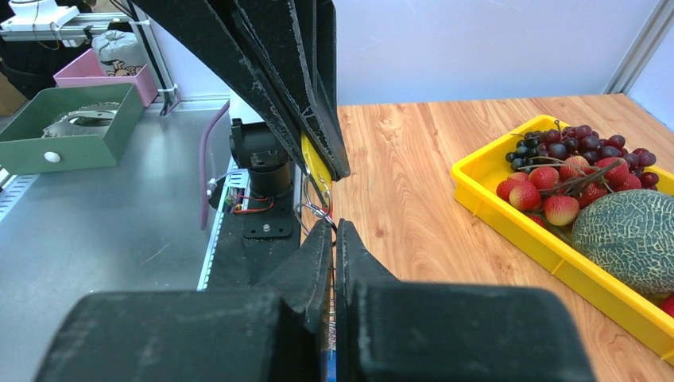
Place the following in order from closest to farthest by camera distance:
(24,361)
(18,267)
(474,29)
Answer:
(24,361) < (18,267) < (474,29)

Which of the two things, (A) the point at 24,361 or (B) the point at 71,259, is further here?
(B) the point at 71,259

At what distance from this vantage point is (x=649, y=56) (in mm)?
716

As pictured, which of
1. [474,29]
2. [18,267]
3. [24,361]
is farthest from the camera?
[474,29]

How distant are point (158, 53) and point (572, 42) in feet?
2.831

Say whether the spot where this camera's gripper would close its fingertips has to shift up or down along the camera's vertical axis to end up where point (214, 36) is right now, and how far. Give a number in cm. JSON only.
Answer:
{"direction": "up", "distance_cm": 6.4}

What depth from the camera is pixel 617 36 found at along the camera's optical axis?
708mm

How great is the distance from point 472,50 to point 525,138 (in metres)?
0.259

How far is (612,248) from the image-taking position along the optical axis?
0.370 m

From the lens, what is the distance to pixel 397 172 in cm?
58.9

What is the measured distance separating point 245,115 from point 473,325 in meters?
0.426

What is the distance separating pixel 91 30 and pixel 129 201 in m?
0.773

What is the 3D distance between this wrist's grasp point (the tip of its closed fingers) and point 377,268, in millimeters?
60

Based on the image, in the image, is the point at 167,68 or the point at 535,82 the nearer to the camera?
the point at 167,68

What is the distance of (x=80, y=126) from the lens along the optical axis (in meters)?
0.668

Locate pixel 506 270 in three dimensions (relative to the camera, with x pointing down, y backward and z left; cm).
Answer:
(10.8, -44.9, -22.9)

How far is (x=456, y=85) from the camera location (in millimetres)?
770

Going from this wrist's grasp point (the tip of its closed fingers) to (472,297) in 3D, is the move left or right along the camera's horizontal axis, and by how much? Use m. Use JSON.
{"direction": "right", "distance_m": 0.020}

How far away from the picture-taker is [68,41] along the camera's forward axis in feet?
3.441

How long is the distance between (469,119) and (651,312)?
17.42 inches

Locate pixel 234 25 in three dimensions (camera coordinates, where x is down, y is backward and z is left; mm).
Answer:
(-50, -104, 30)

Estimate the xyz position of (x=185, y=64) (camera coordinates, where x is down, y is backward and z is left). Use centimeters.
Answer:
(-26.2, -71.5, 31.2)

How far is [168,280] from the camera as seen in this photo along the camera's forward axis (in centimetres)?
44.9

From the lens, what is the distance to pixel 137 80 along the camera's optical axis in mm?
707

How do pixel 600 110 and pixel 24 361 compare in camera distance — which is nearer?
pixel 24 361

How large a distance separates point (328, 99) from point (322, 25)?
32mm

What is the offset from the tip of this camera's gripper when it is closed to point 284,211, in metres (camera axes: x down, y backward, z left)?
(0.016, -0.370, 0.068)
